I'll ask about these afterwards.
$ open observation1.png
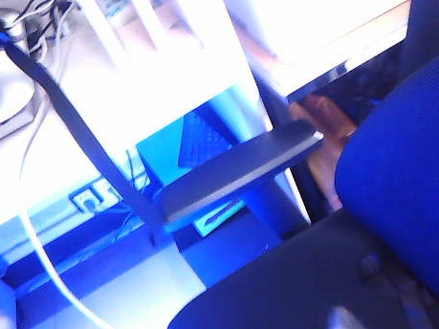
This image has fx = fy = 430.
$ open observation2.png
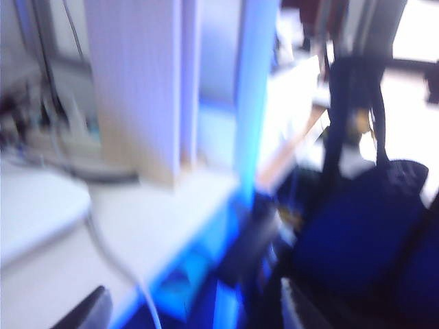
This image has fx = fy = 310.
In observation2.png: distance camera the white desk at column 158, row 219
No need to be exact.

approx. 54 centimeters

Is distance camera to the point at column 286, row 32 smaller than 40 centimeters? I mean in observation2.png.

no

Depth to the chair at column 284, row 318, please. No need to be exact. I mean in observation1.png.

approx. 63 centimeters

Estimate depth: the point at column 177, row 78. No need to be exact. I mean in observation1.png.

approx. 65 centimeters

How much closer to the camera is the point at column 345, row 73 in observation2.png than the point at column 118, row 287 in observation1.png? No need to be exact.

63 centimeters

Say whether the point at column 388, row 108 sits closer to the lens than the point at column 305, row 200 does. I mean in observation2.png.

yes

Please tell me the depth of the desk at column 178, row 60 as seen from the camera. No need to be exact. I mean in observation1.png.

approx. 66 centimeters

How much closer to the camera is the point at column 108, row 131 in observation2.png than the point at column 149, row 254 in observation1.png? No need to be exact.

77 centimeters

